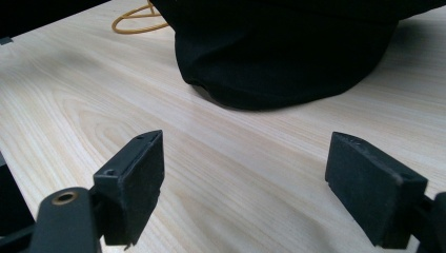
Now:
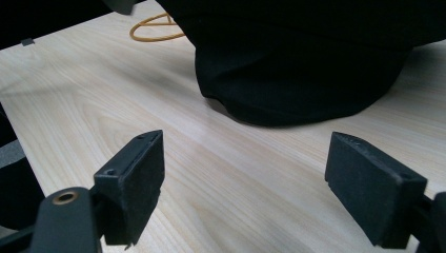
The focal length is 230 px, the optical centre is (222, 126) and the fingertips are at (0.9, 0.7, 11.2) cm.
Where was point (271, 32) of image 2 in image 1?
[251, 9]
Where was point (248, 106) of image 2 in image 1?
[232, 90]
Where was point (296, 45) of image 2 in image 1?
[277, 22]
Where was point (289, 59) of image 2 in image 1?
[271, 38]
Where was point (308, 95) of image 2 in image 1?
[294, 75]
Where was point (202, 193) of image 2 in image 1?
[186, 181]
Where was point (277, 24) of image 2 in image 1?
[256, 0]
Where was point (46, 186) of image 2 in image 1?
[24, 183]
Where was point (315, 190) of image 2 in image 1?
[305, 172]
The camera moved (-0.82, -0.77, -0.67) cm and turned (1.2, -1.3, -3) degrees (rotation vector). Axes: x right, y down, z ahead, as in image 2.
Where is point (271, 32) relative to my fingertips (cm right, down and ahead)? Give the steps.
In image 1: (251, 9)
Lens distortion: small
With the camera's turn undone = (251, 9) rotated by (-1.2, 1.3, 3) degrees = (262, 16)
Parallax in y = 16 - 32 = -16 px
Pixels from centre = 16 - 126 = -110 px
Depth = (focal length * move down - pixels from centre * move ahead) / parallax = (230 * (-0.77) - (-110) * (-0.67)) / (-16) = (-177.1 - 73.7) / (-16) = -250.8 / (-16) = 15.7 cm
Right of the camera = (x - centre x) * depth / focal length = (271 - 222) * 15.7 / 230 = 3.3 cm
Down from the camera = (y - centre y) * depth / focal length = (32 - 126) * 15.7 / 230 = -6.4 cm
From the fingertips = (right, down, depth) - fingertips = (3.3, -6.4, 15.7) - (0.9, 0.7, 11.2) = (2.4, -7.1, 4.5) cm
Between the fingers? no
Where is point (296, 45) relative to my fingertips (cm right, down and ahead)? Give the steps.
In image 1: (277, 22)
Lens distortion: small
With the camera's turn undone = (277, 22) rotated by (-1.2, 1.3, 3) degrees = (287, 30)
Parallax in y = 30 - 45 = -15 px
Pixels from centre = 30 - 126 = -96 px
Depth = (focal length * move down - pixels from centre * move ahead) / parallax = (230 * (-0.77) - (-96) * (-0.67)) / (-15) = (-177.1 - 64.32) / (-15) = -241.42 / (-15) = 16.1 cm
Right of the camera = (x - centre x) * depth / focal length = (296 - 222) * 16.1 / 230 = 5.2 cm
Down from the camera = (y - centre y) * depth / focal length = (45 - 126) * 16.1 / 230 = -5.7 cm
From the fingertips = (right, down, depth) - fingertips = (5.2, -5.7, 16.1) - (0.9, 0.7, 11.2) = (4.3, -6.4, 4.9) cm
Between the fingers? no
